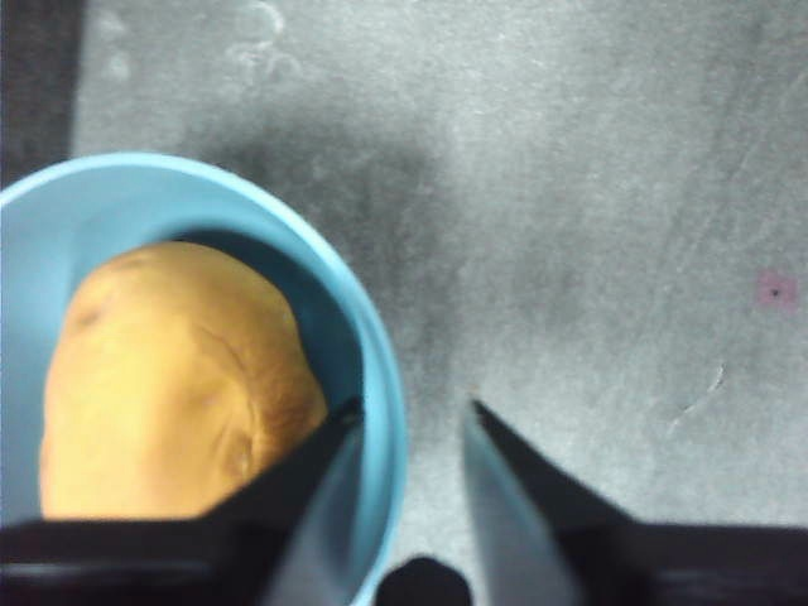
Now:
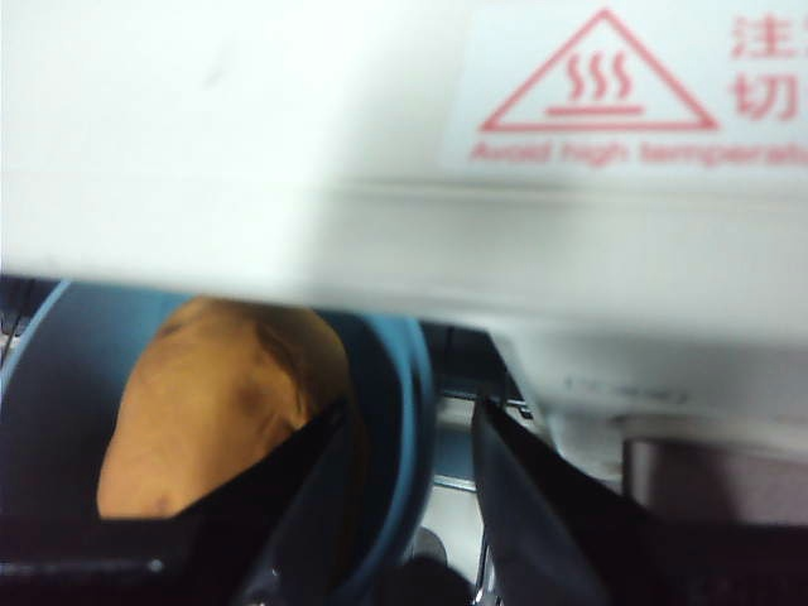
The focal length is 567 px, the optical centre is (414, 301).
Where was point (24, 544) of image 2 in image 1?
on the gripper
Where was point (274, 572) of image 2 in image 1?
on the gripper
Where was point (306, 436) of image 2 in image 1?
on the gripper
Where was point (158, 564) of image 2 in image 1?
on the gripper
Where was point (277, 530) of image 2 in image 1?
on the gripper
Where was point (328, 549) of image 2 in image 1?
on the gripper
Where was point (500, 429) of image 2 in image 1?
on the gripper
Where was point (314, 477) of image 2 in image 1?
on the gripper
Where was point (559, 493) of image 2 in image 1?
on the gripper
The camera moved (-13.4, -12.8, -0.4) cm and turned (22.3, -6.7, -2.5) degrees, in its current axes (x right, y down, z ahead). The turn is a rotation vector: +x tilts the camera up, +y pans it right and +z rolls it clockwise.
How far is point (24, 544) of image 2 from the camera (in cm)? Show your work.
Same point in image 1: it moves with the camera, so can't triangulate
Depth ≈ 5.4 cm
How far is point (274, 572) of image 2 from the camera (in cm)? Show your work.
Same point in image 1: it moves with the camera, so can't triangulate
Depth ≈ 8.0 cm
